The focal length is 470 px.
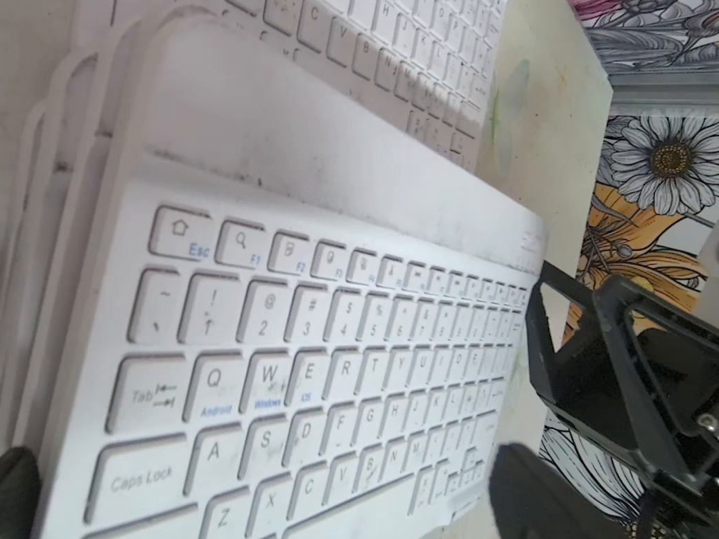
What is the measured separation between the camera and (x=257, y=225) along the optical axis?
10.4cm

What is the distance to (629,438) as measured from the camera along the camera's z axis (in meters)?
0.276

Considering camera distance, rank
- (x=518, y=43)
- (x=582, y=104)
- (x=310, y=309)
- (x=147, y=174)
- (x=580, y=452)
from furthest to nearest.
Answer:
1. (x=580, y=452)
2. (x=582, y=104)
3. (x=518, y=43)
4. (x=310, y=309)
5. (x=147, y=174)

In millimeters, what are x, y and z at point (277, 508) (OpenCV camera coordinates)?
(-24, 61, 135)

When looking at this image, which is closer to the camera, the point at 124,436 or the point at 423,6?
the point at 124,436

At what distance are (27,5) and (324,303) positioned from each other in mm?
101

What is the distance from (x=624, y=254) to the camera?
0.662m

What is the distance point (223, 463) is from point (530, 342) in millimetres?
237

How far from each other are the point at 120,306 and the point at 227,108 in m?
0.042

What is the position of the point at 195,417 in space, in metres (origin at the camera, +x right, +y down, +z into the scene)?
(-0.037, 0.031, 0.103)

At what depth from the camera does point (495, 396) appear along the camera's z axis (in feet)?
0.932

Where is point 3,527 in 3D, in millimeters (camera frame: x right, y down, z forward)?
(-62, 42, 77)

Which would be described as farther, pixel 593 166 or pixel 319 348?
pixel 593 166

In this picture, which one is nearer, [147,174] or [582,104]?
[147,174]

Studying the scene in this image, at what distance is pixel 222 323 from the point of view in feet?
0.335

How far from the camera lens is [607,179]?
2.196 feet

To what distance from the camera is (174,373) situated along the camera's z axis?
9.5 cm

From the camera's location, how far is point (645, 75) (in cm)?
61.6

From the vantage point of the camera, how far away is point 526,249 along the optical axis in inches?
10.70

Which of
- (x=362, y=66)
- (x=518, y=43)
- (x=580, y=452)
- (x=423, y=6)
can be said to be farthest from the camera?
(x=580, y=452)

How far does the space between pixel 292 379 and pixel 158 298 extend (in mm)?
50
